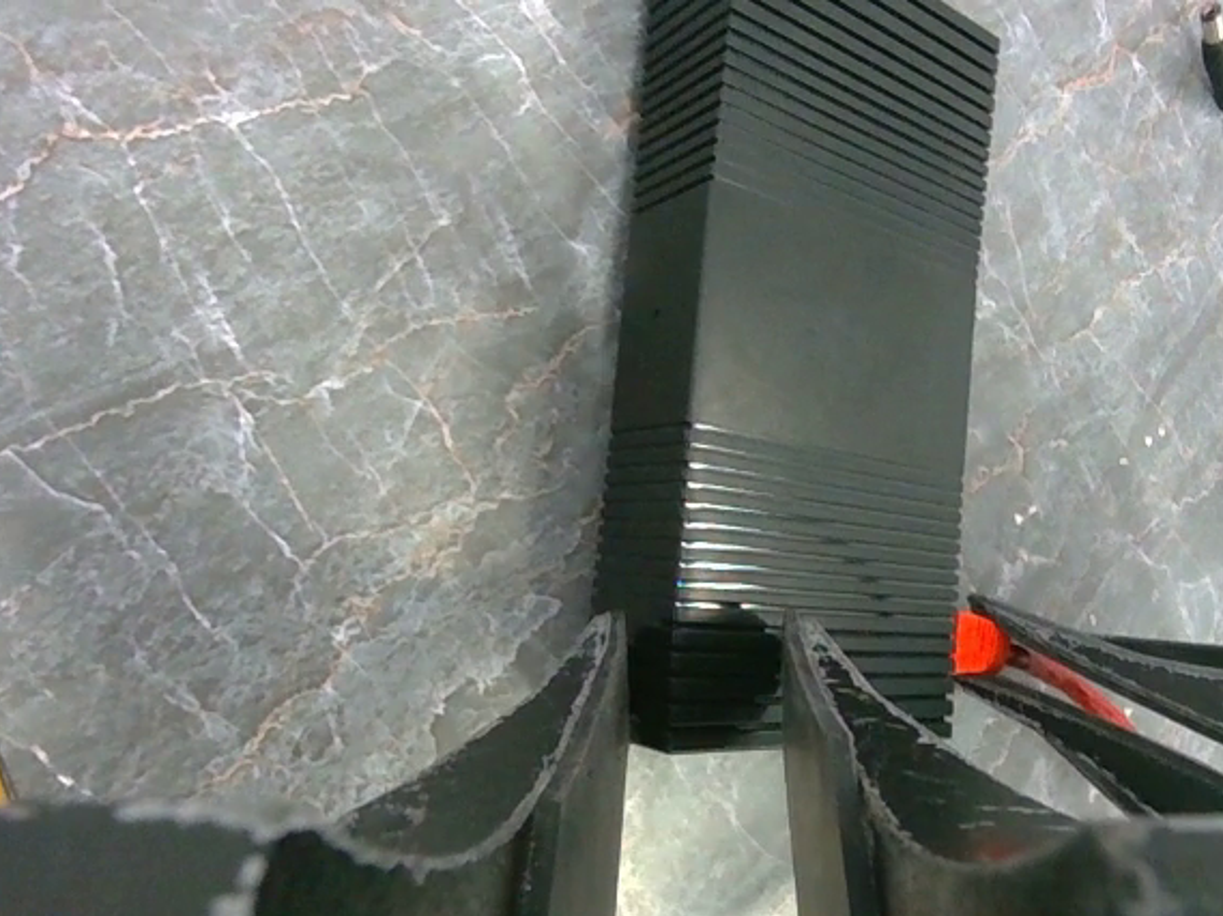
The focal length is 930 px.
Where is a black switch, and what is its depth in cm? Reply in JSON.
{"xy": [798, 321], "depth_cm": 15.8}
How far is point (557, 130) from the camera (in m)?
0.16
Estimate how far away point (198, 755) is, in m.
0.14
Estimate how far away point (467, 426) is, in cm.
15.5
